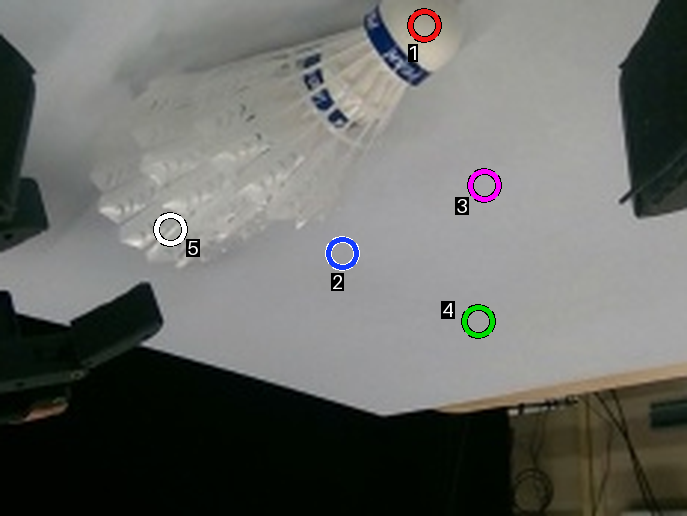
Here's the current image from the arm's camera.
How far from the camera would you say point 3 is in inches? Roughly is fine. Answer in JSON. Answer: {"value_in": 11}
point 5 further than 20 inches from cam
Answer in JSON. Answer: {"value": false}
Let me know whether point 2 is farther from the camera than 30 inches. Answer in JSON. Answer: {"value": false}
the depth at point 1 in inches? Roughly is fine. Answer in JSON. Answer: {"value_in": 7}
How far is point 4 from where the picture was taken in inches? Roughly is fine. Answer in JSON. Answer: {"value_in": 17}
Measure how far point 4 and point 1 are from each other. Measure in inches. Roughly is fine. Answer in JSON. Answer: {"value_in": 11}
